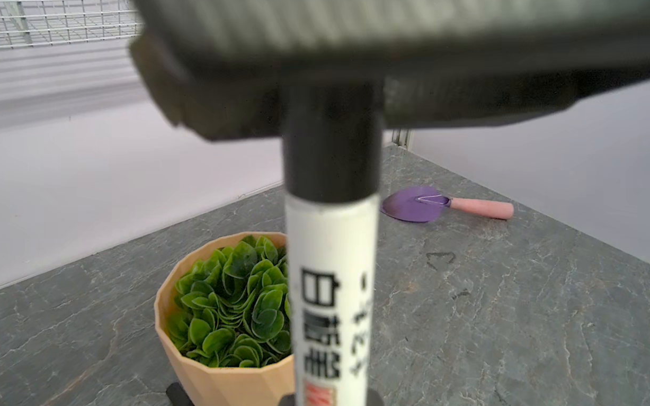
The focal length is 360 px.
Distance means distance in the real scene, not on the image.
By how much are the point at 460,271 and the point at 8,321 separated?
53.8 cm

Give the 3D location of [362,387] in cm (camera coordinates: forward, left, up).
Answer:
(6.6, -0.7, -3.2)

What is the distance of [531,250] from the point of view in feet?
1.714

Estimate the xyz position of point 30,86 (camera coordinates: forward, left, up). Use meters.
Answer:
(0.403, 0.332, 0.122)

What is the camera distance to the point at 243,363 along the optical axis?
248 millimetres

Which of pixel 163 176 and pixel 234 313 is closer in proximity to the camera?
pixel 234 313

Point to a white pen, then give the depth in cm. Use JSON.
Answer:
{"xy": [329, 313], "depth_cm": 5.8}

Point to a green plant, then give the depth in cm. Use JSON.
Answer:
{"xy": [231, 340], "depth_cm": 26.0}

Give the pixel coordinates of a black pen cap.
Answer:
[329, 158]

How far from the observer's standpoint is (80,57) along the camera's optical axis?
0.423m

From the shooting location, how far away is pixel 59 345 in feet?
1.201

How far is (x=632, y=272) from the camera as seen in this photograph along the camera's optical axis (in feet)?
1.621

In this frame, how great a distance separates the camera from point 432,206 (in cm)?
56.6

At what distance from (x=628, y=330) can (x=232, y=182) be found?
0.569 meters

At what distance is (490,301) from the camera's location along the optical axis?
1.437 feet

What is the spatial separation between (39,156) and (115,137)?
0.277 feet

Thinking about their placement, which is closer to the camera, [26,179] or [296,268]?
[296,268]

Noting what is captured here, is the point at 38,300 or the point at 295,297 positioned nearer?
the point at 295,297

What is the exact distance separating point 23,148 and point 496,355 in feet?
1.887

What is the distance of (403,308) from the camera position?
42.2 centimetres
